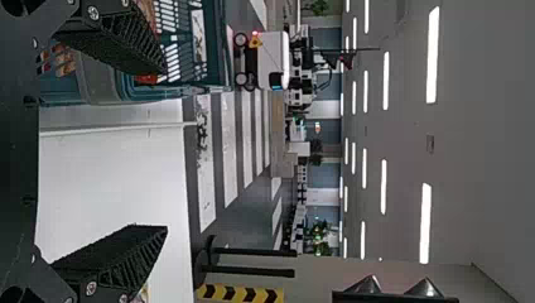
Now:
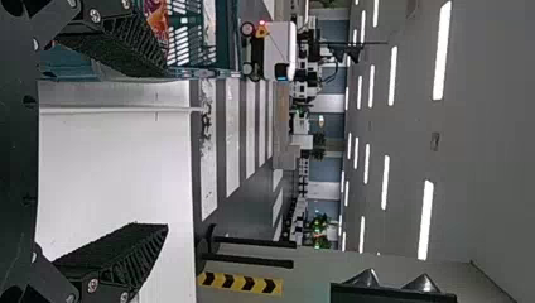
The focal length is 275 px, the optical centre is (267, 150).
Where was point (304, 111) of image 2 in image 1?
[300, 118]
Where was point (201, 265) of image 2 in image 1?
[200, 277]
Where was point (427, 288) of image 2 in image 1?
[429, 293]
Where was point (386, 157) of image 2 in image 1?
[383, 161]
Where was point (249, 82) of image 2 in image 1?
[244, 92]
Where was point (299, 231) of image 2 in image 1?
[300, 239]
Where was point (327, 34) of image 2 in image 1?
[319, 42]
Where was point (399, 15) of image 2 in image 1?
[389, 22]
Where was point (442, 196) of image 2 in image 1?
[440, 199]
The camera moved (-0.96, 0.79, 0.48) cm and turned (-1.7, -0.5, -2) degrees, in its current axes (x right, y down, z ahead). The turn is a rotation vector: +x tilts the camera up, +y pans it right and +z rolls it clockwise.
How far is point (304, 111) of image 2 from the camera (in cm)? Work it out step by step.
Same point in image 1: (300, 118)
Lens distortion: small
Corrected for the turn = (300, 118) rotated by (1.7, 0.5, 2) degrees = (304, 111)
Disparity in x = 304 - 304 = 0 px, too small to triangulate
Depth by eye ≈ 958.3 cm
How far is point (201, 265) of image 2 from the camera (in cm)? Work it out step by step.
Same point in image 1: (200, 277)
Lens distortion: small
Corrected for the turn = (200, 277) rotated by (1.7, 0.5, 2) degrees = (199, 265)
Disparity in x = 199 - 201 = -2 px, too small to triangulate
Depth by eye ≈ 253.9 cm
